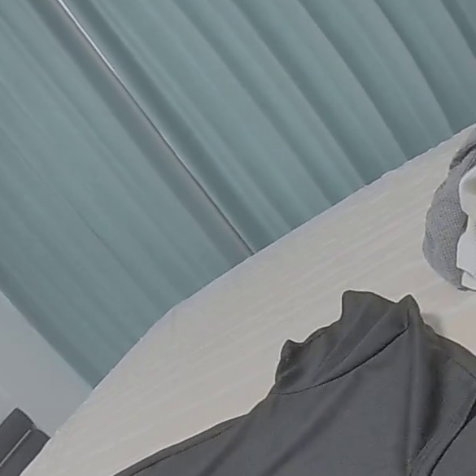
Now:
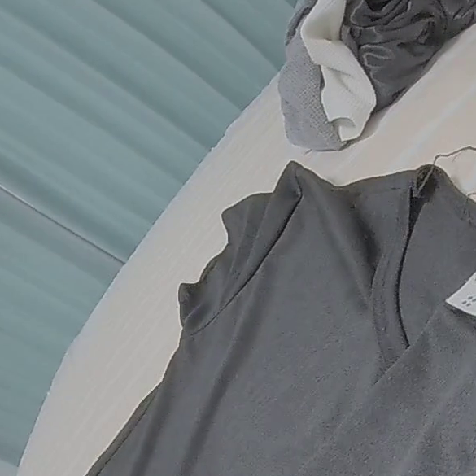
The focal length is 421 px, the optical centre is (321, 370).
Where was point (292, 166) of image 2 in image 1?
[408, 300]
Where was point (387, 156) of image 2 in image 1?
out of view
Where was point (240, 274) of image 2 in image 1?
[336, 365]
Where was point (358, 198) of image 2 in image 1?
[444, 363]
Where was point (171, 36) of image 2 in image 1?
[365, 66]
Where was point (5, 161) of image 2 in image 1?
[180, 123]
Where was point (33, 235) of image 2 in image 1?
[181, 196]
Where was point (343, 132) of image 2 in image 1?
[465, 280]
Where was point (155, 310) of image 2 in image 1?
[260, 334]
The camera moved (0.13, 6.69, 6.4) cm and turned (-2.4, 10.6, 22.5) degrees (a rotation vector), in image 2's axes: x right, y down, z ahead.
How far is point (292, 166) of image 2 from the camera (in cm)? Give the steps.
Match in image 1: (408, 300)
Lens distortion: too large to triangulate
Estimated depth ≈ 31.5 cm
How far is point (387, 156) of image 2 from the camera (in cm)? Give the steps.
Match in image 1: out of view, so can't triangulate
Estimated depth ≈ 27.5 cm
